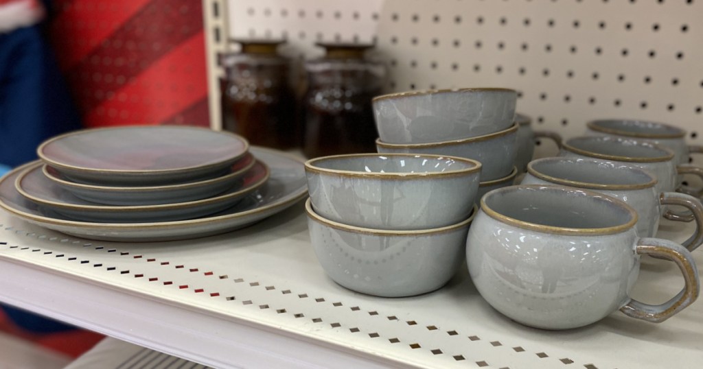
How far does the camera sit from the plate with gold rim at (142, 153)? 866 millimetres
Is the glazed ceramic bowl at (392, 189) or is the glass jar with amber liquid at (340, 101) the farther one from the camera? the glass jar with amber liquid
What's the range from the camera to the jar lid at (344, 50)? 1038 millimetres
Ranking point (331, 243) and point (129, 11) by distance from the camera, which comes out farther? point (129, 11)
